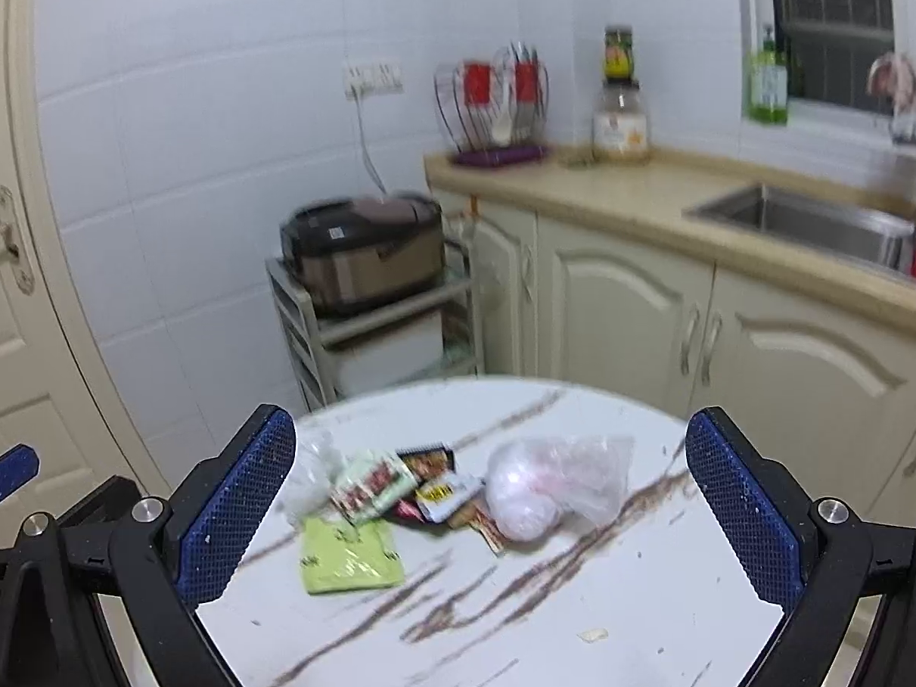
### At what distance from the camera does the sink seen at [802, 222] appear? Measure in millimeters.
898 mm.

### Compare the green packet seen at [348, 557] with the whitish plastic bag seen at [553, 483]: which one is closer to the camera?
The green packet.

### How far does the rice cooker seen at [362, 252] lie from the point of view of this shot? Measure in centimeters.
93.1 cm.

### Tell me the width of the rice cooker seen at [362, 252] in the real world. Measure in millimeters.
246 mm.

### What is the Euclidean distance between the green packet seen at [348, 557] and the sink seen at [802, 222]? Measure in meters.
1.082 m.

